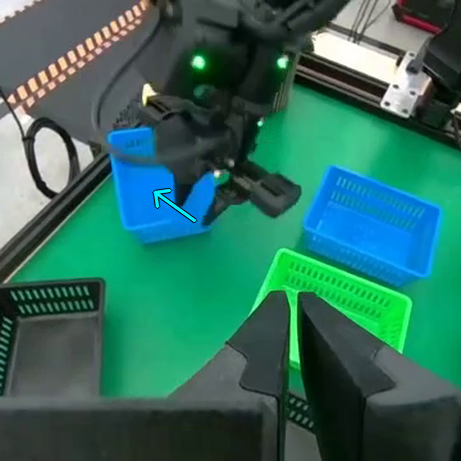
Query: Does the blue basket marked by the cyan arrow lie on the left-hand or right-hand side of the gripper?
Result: left
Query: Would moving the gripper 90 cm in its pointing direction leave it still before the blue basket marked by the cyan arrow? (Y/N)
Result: N
